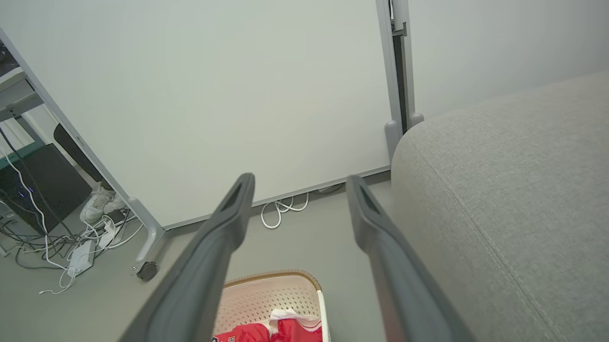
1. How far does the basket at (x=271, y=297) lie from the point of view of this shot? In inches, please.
19.9
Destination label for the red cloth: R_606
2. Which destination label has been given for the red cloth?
The destination label given for the red cloth is R_606.
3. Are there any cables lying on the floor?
Yes, there are.
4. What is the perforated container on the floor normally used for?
It is normally used for holding and carrying items such as laundry.
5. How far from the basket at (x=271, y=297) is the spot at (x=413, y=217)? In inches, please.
13.7
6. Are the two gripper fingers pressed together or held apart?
The two gripper fingers are held apart.
